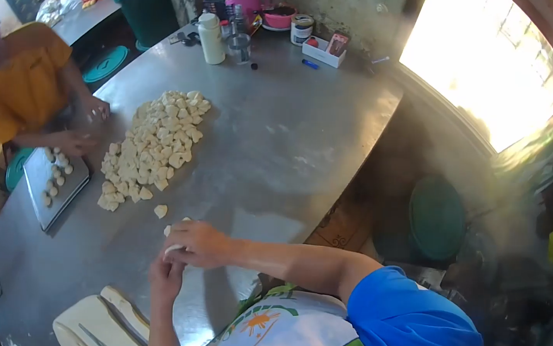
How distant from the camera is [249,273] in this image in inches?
25.86

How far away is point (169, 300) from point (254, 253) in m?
0.19

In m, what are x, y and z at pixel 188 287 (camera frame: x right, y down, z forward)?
(-0.250, 0.335, 0.601)

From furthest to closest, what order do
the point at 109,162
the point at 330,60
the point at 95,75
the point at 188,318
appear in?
the point at 95,75, the point at 330,60, the point at 109,162, the point at 188,318

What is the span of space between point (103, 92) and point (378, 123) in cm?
125.3

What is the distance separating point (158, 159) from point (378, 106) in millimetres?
879

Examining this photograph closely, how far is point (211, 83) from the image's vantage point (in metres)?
0.94

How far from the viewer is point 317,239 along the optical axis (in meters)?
1.57

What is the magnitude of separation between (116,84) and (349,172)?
3.690ft

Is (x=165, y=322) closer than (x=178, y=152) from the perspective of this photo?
Yes

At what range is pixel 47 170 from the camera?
0.66 m

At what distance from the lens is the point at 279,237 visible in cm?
69.2

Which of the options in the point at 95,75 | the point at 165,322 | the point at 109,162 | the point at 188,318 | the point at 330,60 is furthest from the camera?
the point at 95,75

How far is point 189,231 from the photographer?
402 millimetres

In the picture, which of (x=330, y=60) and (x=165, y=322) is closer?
(x=165, y=322)

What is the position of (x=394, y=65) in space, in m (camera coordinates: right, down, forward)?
(0.567, -0.498, 0.929)

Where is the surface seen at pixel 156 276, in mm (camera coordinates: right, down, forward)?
(-223, 197, 377)

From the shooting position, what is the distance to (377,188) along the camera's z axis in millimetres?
1299

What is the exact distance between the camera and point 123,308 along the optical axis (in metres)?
0.52

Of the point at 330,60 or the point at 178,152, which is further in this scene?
the point at 330,60

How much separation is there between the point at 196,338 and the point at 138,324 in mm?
182

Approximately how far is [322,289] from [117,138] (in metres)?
0.85

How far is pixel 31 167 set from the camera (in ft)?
2.23
